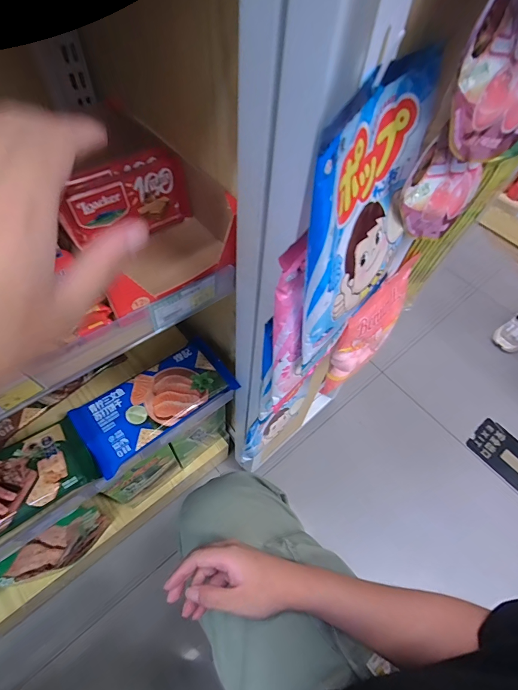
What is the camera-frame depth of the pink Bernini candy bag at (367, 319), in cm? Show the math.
Opposite edges: (420, 255), (320, 390)
Real size parallel to the image plane ~ 22.0 cm
Apparent size = sqrt((420 - 320)**2 + (390 - 255)**2) = 168 px
Focal length ~ 350 px
Depth = focal length * real size / apparent size = 350 * 22.0 / 168 = 45.8 cm
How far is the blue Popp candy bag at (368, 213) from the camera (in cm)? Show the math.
Opposite edges: (390, 63), (315, 365)
Real size parallel to the image plane ~ 21.6 cm
Apparent size = sqrt((390 - 315)**2 + (365 - 63)**2) = 311 px
Depth = focal length * real size / apparent size = 350 * 21.6 / 311 = 24.3 cm
